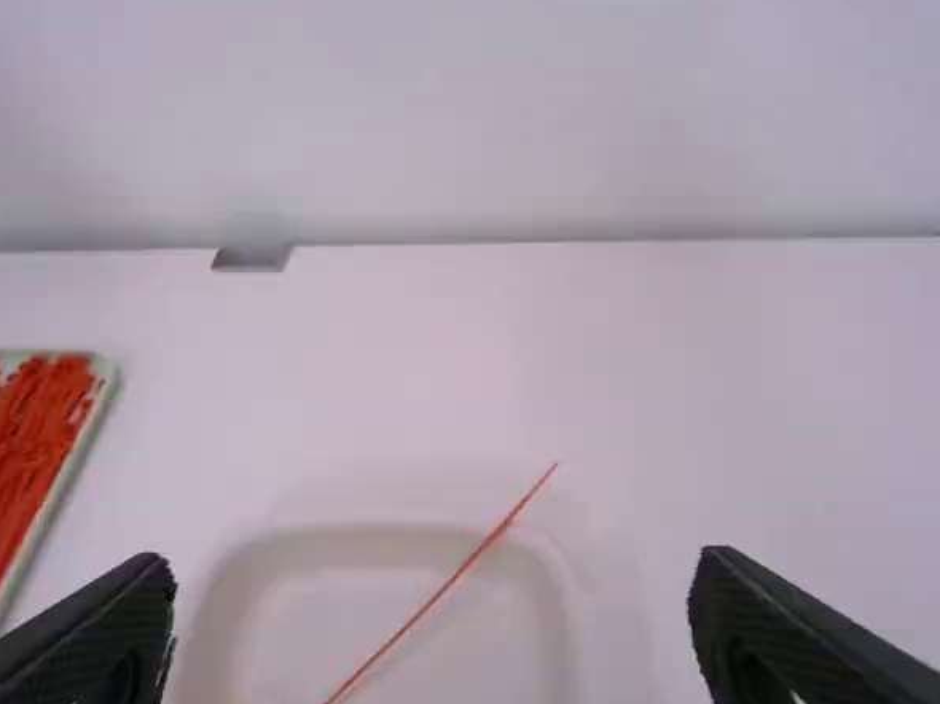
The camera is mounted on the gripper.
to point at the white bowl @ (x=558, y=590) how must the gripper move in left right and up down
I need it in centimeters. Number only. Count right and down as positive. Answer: +5.9, +15.9
